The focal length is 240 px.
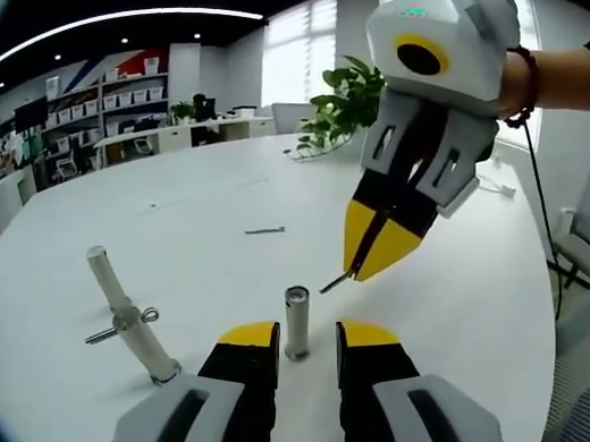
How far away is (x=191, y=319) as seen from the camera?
0.18 meters

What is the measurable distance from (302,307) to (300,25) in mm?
4140

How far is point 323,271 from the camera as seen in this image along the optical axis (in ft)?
0.80

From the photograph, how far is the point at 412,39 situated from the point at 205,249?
279 mm

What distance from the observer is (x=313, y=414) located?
112mm

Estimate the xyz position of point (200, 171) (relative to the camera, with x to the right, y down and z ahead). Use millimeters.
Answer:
(-248, -128, 586)

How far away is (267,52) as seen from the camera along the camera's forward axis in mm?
3602

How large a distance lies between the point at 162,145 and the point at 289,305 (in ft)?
9.52

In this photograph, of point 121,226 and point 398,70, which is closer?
point 398,70

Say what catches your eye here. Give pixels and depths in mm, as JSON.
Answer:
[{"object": "spare cotter pin", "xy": [263, 231], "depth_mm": 314}]

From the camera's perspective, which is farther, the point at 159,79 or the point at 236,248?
the point at 159,79

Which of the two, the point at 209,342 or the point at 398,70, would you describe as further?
the point at 209,342

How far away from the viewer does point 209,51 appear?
4287 millimetres

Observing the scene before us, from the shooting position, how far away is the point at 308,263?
256 mm

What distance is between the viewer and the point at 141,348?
0.332 feet

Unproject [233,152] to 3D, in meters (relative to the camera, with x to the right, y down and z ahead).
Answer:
(-0.221, -0.243, 0.814)

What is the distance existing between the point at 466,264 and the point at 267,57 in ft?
15.13

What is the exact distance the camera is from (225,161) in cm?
67.8
